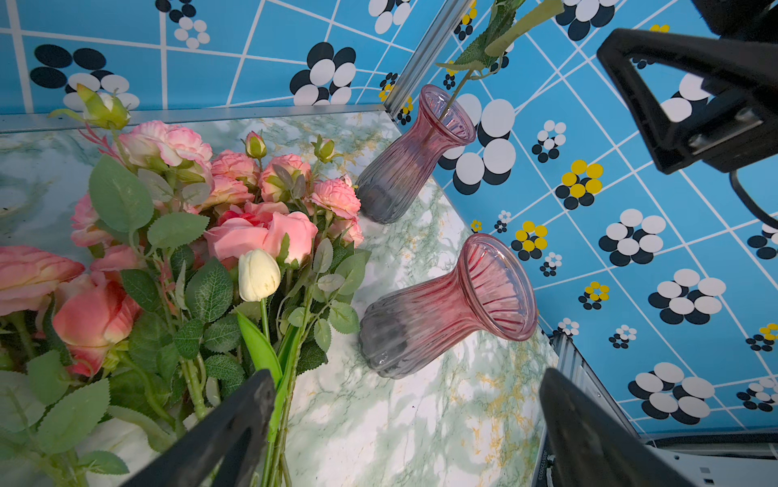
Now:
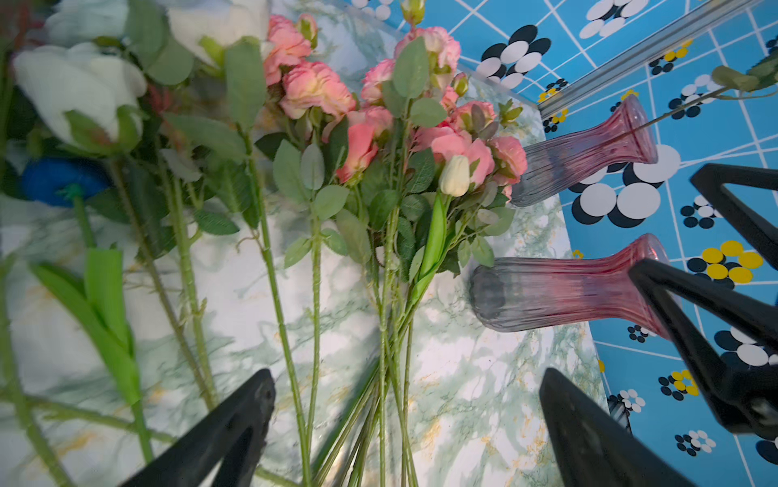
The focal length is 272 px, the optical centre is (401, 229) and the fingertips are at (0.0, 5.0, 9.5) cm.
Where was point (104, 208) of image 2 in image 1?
out of view
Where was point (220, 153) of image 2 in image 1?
out of view
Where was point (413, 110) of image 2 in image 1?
[152, 237]
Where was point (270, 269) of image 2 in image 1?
out of view
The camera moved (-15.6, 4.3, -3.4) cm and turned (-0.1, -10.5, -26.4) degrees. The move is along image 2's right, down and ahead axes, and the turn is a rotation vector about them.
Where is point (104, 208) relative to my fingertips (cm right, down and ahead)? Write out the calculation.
Match in image 1: out of view, so can't triangulate
Estimated depth ~ 18.9 cm
Right of the camera ~ -20.8 cm
Down from the camera ~ -1.3 cm
From the fingertips = (right, down, depth) - fingertips = (-20.8, -1.3, 18.9) - (0.0, 5.0, 9.5) = (-20.8, -6.3, 9.4) cm
Between the fingers? no
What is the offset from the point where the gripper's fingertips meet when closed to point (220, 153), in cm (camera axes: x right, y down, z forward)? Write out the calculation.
Match in image 1: out of view, so can't triangulate
Estimated depth ~ 20.7 cm
Right of the camera ~ -13.9 cm
Down from the camera ~ -5.4 cm
From the fingertips = (right, down, depth) - fingertips = (-13.9, -5.4, 20.7) - (0.0, 5.0, 9.5) = (-13.9, -10.4, 11.2) cm
Between the fingers? no
